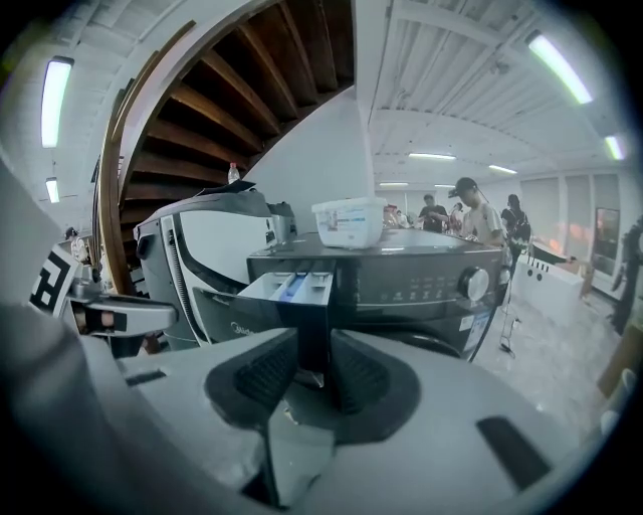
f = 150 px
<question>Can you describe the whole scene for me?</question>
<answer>A gripper faces a dark appliance with a round knob and a pulled-out drawer, and a white plastic tub sits on top of it. Behind it is a curved wooden staircase, and several people are in a bright white room with strip lights on the ceiling. A black-and-white patterned marker is visible on the left.</answer>
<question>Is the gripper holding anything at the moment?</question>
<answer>It doesn't appear to be holding anything.</answer>
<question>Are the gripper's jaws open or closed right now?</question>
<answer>They look open.</answer>
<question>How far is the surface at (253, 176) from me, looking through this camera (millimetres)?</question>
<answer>1505 mm</answer>
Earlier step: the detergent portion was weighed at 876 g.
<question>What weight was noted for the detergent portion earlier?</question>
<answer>The detergent portion was weighed at 876 g.</answer>
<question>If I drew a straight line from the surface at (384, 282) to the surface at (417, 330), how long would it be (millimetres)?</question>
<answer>129 mm</answer>
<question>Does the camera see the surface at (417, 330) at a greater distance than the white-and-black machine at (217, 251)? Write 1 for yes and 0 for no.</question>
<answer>0</answer>
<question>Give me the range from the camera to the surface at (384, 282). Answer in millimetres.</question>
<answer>252 mm</answer>
